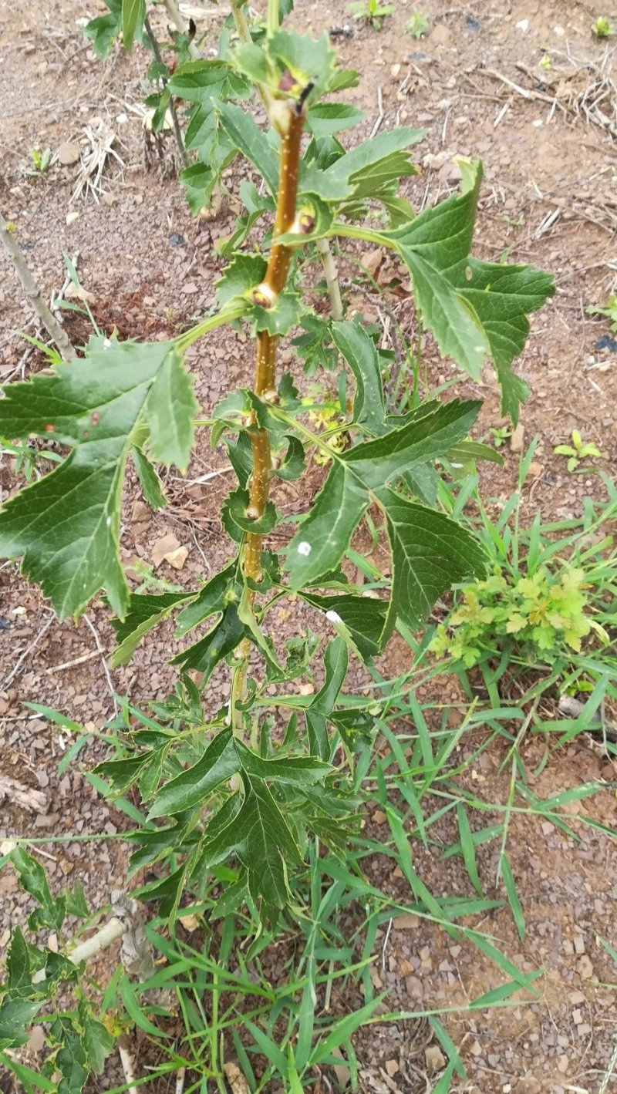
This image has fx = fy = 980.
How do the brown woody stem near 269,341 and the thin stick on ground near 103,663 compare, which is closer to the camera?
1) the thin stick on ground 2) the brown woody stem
2

